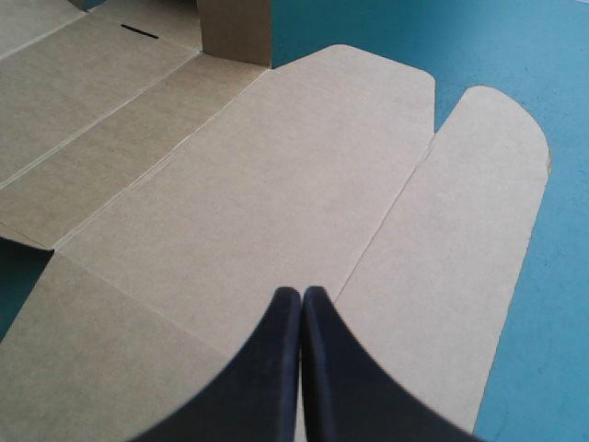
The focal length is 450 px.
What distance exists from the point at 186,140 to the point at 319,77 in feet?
0.54

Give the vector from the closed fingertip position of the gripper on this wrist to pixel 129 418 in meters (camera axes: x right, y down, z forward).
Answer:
(-0.092, 0.089, 0.131)

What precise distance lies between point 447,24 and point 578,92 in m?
0.18

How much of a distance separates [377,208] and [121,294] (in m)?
0.20

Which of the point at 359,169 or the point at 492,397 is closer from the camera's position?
the point at 492,397

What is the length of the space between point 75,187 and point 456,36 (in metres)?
0.46

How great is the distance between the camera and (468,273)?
0.32 m

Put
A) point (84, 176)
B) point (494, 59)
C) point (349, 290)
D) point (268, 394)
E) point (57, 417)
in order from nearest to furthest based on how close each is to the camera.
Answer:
point (268, 394) < point (57, 417) < point (349, 290) < point (84, 176) < point (494, 59)

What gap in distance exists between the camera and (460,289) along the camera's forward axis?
12.34 inches

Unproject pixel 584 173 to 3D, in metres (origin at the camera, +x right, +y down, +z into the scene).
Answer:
(0.249, -0.022, 0.393)

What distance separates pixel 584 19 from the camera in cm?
58.9

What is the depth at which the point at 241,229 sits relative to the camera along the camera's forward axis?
13.64 inches

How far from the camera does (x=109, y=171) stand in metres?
0.39

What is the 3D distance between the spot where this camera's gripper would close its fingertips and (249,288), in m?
0.19

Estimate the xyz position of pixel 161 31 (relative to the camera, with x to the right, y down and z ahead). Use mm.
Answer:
(-160, -204, 556)

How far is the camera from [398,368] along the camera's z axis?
0.902 ft

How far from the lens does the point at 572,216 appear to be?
1.178 feet

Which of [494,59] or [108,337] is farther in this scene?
[494,59]

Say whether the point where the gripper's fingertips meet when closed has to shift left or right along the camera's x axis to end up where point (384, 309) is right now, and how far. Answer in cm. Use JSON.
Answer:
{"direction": "right", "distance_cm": 5.9}

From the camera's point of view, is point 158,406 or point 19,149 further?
point 19,149

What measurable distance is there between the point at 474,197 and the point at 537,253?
0.209ft

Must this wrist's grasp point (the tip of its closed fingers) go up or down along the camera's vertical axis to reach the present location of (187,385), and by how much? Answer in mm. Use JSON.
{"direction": "down", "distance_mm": 76}

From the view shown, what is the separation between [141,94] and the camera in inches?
18.36

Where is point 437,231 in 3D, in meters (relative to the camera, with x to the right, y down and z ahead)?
(0.110, 0.024, 0.348)

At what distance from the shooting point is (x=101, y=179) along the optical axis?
15.01 inches

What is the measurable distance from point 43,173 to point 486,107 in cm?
41.3

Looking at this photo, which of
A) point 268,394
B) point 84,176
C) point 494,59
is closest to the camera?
point 268,394
